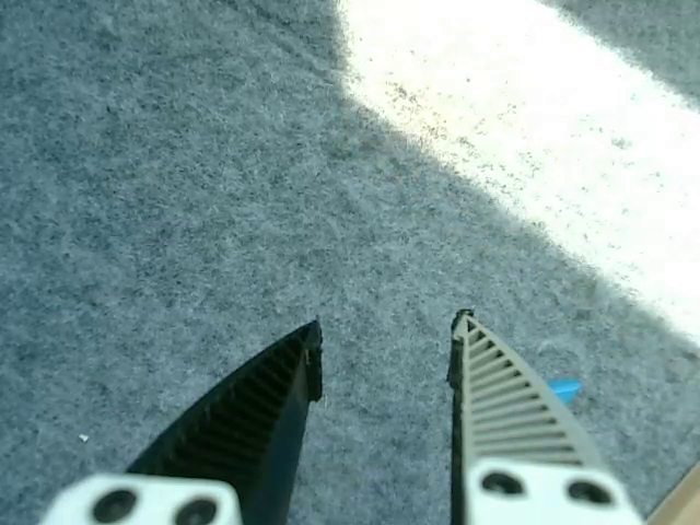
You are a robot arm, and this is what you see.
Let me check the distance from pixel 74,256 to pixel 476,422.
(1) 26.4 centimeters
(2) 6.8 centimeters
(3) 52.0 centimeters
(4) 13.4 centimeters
4
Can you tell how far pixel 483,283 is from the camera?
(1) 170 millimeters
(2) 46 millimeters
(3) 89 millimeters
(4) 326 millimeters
1
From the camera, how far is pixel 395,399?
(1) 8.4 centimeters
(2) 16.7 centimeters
2
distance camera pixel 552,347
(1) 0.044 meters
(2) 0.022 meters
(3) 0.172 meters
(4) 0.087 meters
3
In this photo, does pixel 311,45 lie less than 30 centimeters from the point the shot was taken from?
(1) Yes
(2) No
1
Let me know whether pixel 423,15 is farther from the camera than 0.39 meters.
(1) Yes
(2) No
2
